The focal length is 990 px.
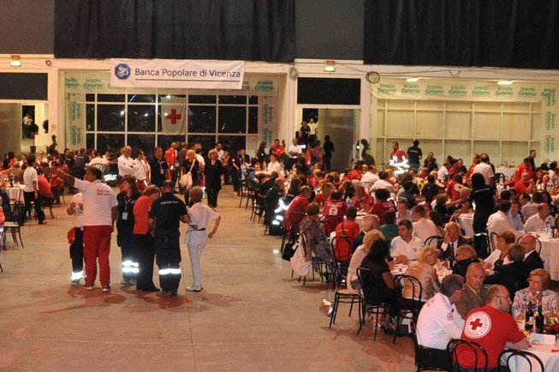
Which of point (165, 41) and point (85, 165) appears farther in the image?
point (165, 41)

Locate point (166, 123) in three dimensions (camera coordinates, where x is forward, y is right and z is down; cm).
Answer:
(2885, -330, -183)

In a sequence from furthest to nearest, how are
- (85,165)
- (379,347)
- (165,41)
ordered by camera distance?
(165,41) → (85,165) → (379,347)

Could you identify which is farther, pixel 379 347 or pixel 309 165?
pixel 309 165

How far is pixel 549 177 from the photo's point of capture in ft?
70.7

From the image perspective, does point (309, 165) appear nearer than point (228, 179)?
Yes

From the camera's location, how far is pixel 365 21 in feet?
87.6

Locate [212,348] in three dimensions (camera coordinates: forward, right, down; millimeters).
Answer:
(9739, -662, 1603)

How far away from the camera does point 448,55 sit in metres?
27.0

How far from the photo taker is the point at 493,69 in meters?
27.3

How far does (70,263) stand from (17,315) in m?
3.40

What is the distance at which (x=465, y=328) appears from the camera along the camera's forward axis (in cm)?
725

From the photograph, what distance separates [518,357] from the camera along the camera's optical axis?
743 centimetres

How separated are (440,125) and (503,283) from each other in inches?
797

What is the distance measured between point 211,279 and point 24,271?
2.69 metres

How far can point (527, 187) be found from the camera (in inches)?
774

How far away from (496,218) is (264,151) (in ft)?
43.6

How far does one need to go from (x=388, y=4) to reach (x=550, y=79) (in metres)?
4.93

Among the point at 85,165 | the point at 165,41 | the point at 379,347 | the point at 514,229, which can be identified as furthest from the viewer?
the point at 165,41

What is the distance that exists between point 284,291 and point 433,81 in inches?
689

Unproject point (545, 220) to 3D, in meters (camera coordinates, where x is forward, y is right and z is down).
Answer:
(14.58, 3.82, 0.51)

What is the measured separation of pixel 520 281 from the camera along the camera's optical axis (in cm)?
996

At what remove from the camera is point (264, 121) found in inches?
1153
